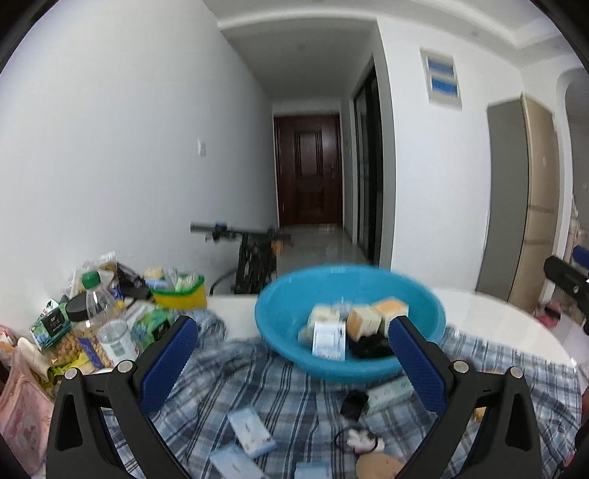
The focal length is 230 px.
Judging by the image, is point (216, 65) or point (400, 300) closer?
point (400, 300)

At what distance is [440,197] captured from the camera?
1.46 metres

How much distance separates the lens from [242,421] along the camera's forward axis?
0.760 feet

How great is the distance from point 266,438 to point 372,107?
107.13 inches

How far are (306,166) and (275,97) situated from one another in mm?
1416

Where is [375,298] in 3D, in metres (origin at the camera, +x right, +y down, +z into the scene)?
(0.192, 0.138, 0.503)

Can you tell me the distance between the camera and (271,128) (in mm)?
3647

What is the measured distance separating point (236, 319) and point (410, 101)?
5.658 ft

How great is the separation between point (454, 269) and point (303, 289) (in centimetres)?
175.0

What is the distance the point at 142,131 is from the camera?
72.0 cm

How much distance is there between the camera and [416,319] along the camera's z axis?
394 mm

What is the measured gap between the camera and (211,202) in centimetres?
146.0

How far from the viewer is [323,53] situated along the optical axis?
75.74 inches

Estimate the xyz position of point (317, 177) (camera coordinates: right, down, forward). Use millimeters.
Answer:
(420, -1154, 4126)

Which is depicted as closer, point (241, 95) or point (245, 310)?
point (245, 310)

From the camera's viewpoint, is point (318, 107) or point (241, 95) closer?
point (241, 95)

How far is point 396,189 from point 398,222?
9.52 inches

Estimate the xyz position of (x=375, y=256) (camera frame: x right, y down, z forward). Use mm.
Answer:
(951, 196, 2586)

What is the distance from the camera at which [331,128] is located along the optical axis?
3.82 m

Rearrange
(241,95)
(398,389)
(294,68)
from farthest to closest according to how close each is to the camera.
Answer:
(294,68)
(241,95)
(398,389)

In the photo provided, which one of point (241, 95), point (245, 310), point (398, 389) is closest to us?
point (398, 389)

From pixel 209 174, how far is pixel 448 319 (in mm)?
1500

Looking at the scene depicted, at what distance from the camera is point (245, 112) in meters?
2.17
